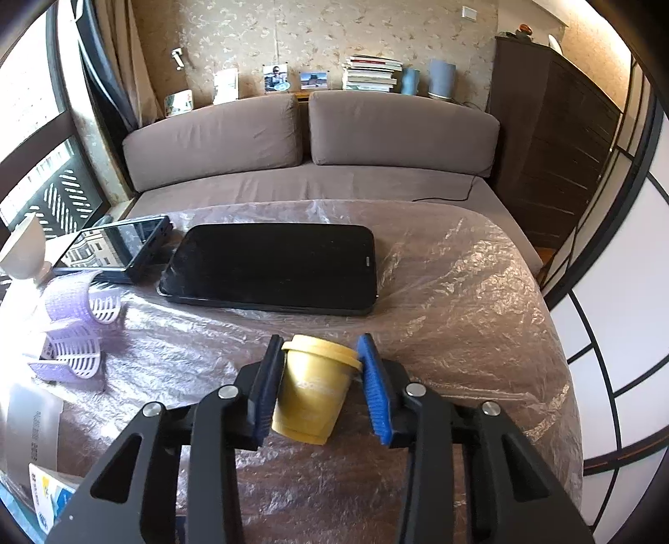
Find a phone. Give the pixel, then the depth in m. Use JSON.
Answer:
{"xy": [117, 247], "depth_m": 0.175}

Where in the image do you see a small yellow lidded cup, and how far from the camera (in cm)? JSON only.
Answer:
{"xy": [313, 388], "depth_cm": 9.6}

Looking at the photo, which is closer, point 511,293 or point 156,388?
point 156,388

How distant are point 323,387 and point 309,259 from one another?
3.61 inches

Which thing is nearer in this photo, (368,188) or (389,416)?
(389,416)

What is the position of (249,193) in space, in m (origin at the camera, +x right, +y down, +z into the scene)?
(-0.308, -0.370, 1.020)

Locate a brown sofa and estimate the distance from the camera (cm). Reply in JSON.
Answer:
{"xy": [309, 138], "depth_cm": 109.7}

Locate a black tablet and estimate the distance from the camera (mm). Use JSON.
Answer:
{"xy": [271, 268], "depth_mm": 165}

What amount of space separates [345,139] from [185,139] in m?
0.764

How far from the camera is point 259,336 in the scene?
142 millimetres

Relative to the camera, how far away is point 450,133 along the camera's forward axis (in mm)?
979

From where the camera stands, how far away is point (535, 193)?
1013 millimetres

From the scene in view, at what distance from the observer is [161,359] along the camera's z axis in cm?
13.3

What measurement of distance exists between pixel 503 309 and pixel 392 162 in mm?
1148

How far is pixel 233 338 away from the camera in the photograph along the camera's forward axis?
0.141 meters

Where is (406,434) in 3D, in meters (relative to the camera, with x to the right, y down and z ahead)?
(0.025, 0.045, 0.063)

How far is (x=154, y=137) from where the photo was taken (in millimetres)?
935

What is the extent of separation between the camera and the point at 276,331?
14.3 cm

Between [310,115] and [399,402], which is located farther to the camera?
[310,115]

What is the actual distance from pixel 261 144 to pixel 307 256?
3.567 feet

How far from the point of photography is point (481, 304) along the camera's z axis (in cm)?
14.7
